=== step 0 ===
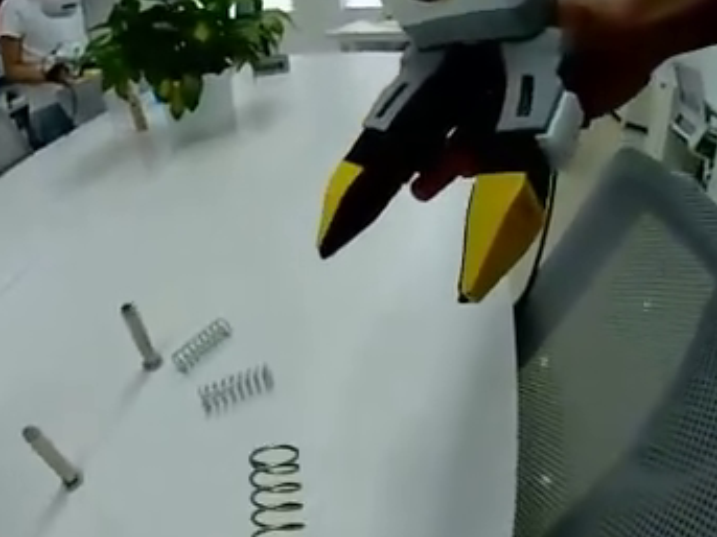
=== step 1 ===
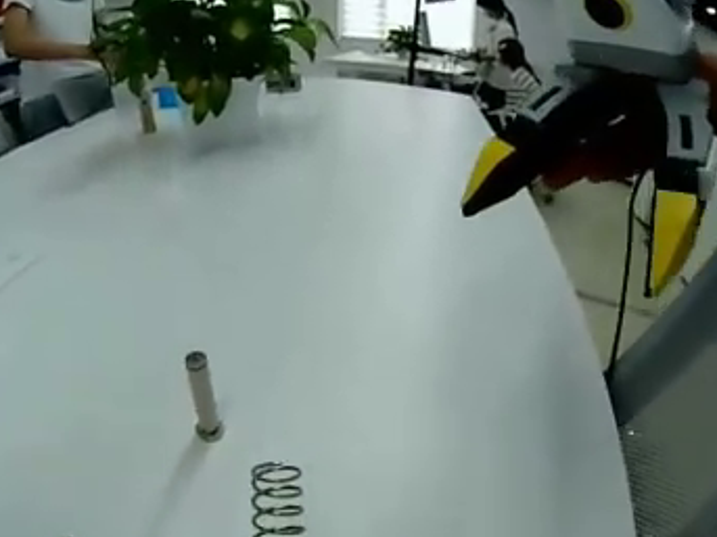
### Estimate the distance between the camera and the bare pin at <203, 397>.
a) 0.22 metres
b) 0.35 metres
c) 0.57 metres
a

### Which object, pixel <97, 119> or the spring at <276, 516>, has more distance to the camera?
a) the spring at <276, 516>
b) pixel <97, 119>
b

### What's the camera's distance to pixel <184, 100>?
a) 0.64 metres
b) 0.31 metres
a

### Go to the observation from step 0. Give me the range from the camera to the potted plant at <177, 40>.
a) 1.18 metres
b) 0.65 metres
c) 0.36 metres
b

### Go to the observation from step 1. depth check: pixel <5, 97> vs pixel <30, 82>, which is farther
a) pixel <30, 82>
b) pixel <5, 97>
b

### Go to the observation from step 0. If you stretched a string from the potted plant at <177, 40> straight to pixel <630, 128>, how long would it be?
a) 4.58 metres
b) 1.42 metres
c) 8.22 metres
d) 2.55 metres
a

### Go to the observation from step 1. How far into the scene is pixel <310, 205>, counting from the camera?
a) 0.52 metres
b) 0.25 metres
a

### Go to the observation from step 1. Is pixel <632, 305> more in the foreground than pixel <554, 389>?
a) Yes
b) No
b

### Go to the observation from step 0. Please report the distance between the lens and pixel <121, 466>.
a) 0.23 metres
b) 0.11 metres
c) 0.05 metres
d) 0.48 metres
a

